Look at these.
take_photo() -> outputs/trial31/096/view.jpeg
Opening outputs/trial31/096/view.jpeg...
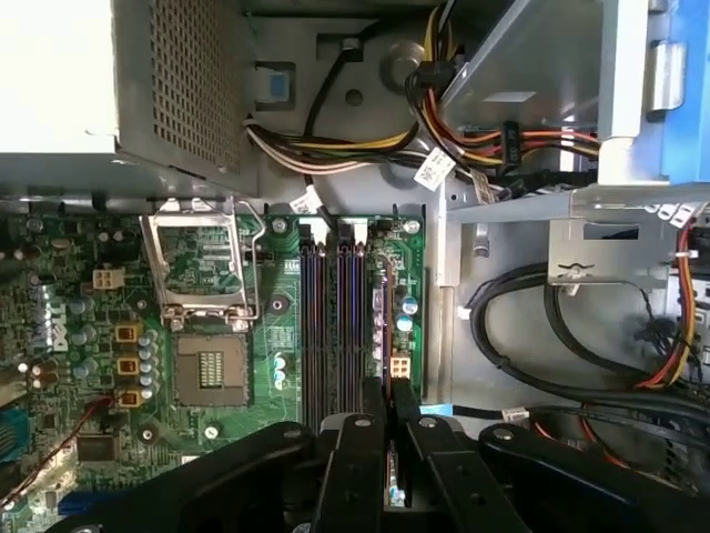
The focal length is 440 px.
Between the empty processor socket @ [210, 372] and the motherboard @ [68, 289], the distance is 9 centimetres.
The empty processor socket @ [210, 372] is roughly 4 centimetres across.
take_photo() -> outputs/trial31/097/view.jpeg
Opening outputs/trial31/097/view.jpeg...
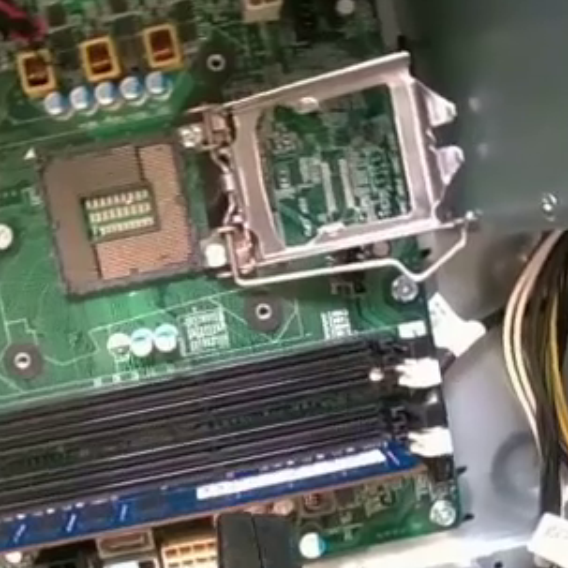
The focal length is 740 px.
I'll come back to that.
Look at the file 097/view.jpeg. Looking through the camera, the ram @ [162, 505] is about 21 centimetres away.
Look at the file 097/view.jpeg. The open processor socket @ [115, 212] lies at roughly 22 centimetres from the camera.
